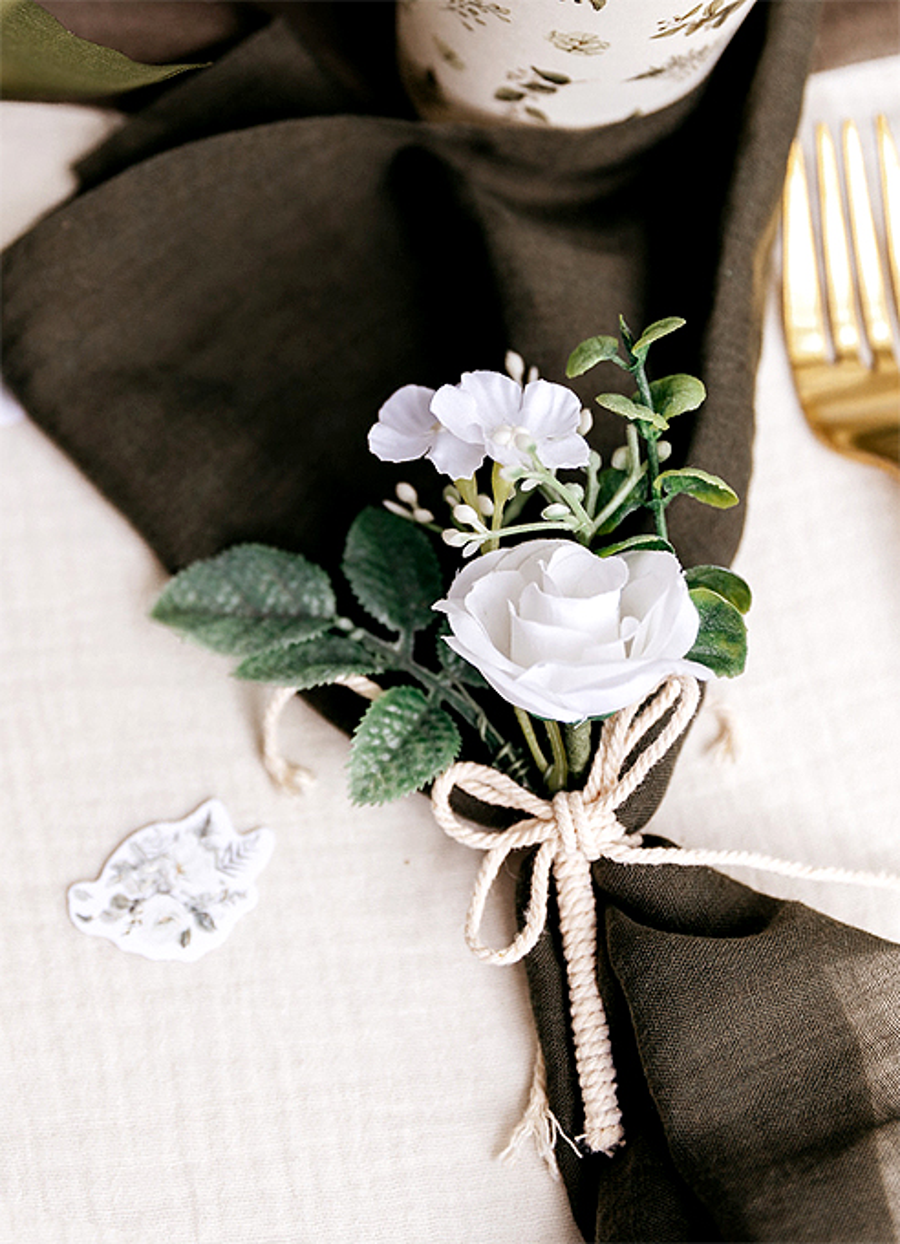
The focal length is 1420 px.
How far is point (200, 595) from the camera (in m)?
0.301
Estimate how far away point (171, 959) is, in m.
0.293
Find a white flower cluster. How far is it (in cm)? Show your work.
Location: (482, 425)
Edges: (372, 428), (580, 423)
Size in pixels = √((580 − 372)² + (428 − 423)²) = 208 px
Actual size ≈ 3.4 cm
Depth = focal length × actual size ÷ size in pixels = 1420 × 3.4 ÷ 208 = 23.2 cm
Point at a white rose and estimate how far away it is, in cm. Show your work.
Location: (571, 628)
Edges: (436, 606), (696, 635)
Size in pixels = √((696 − 436)² + (635 − 606)²) = 262 px
Actual size ≈ 4.1 cm
Depth = focal length × actual size ÷ size in pixels = 1420 × 4.1 ÷ 262 = 22.2 cm
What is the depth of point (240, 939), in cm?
29.4
